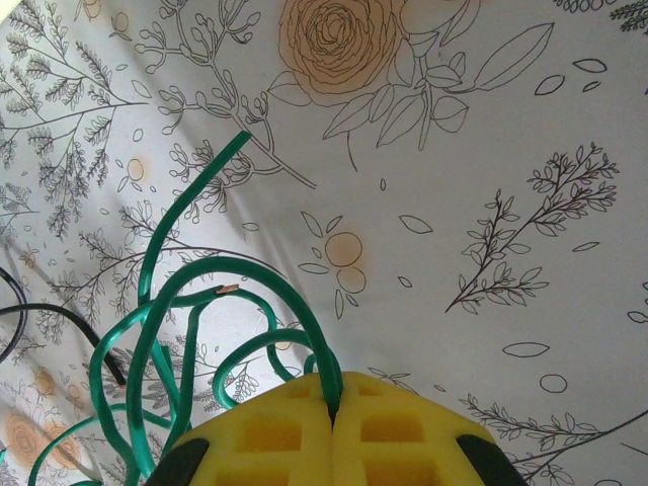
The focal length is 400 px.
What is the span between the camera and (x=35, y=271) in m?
0.201

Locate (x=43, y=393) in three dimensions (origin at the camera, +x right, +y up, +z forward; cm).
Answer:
(-16.0, -8.5, 22.0)

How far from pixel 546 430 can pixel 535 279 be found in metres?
0.043

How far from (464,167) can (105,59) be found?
143mm

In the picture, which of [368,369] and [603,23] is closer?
[603,23]

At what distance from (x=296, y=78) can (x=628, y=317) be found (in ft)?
0.364

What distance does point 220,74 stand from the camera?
13.3cm

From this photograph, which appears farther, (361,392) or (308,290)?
(308,290)

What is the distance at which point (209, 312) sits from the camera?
0.154 m

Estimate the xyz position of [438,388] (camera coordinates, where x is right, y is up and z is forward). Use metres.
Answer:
(0.034, -0.044, 0.119)

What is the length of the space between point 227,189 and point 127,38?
7.1 cm

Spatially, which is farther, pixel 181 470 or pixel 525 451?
pixel 525 451

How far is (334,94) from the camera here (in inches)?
4.61

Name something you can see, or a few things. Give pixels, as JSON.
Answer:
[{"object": "black cable", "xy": [77, 321]}]

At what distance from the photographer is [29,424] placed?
23.2cm

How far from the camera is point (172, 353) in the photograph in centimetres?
16.7

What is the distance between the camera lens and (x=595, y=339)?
0.325 feet

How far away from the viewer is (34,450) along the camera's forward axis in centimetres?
23.5
